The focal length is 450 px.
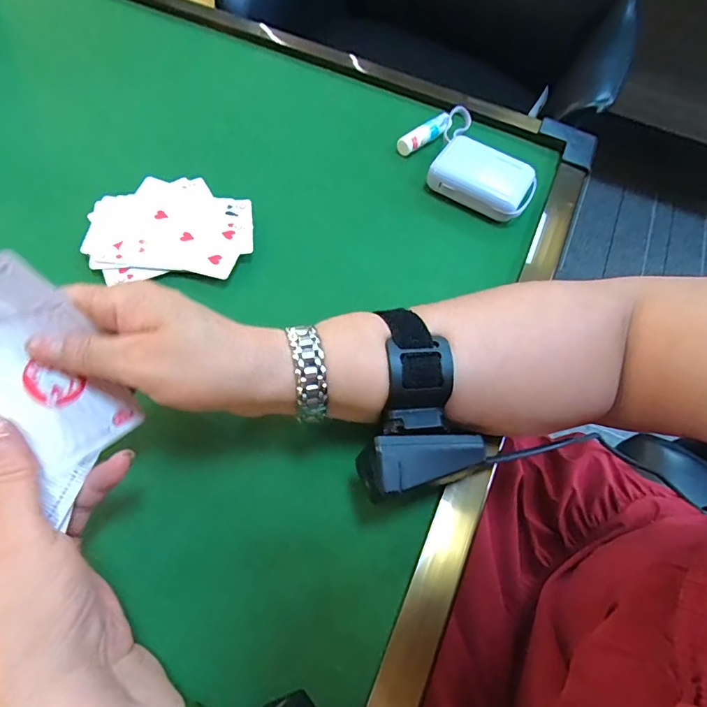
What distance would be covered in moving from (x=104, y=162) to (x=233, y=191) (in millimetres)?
116

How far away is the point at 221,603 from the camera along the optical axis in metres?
0.249

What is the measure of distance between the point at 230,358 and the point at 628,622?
0.914 feet

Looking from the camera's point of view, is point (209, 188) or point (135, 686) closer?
point (135, 686)

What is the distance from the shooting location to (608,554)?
0.365 metres

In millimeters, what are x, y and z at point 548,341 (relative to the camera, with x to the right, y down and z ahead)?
(109, -6, 253)

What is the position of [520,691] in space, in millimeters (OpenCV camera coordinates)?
(128, 260, 347)

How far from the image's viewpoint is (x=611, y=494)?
1.344 ft

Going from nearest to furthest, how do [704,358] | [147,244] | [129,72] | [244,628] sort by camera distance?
[704,358], [244,628], [147,244], [129,72]

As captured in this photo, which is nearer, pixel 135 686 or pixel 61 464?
pixel 135 686

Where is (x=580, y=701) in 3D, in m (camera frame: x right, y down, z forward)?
(0.132, 0.203, 0.263)

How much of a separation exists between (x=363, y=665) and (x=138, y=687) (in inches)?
4.42

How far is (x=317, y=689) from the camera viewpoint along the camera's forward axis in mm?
233

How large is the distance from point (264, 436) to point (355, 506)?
2.87 inches

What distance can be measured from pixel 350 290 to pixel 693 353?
22.3 cm

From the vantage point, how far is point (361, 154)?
42.1 centimetres

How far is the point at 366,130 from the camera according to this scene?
0.436m

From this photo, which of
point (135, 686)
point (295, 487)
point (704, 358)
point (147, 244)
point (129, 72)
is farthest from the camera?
point (129, 72)

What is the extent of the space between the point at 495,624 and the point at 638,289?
0.283 meters

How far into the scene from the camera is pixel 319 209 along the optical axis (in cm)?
37.7

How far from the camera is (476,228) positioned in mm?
401

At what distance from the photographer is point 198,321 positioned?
22.2 centimetres

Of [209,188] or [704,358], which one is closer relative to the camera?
[704,358]
